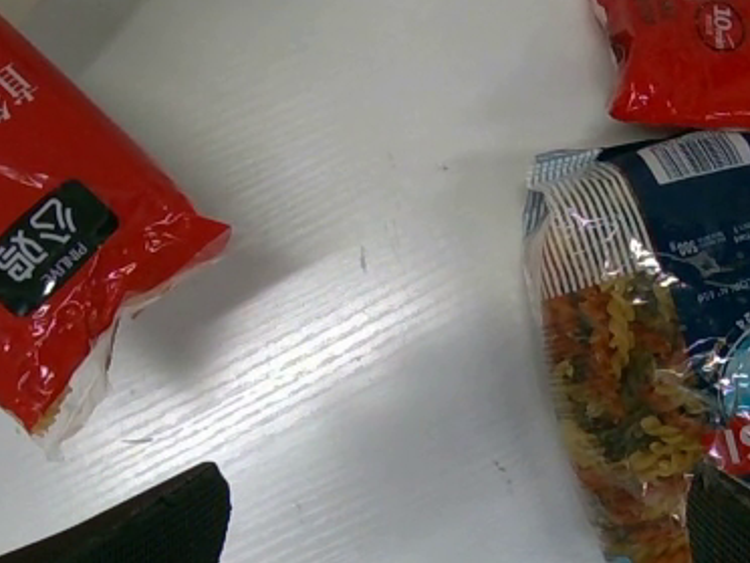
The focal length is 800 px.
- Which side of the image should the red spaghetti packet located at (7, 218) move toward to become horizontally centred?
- right
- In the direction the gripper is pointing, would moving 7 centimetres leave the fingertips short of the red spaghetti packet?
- yep
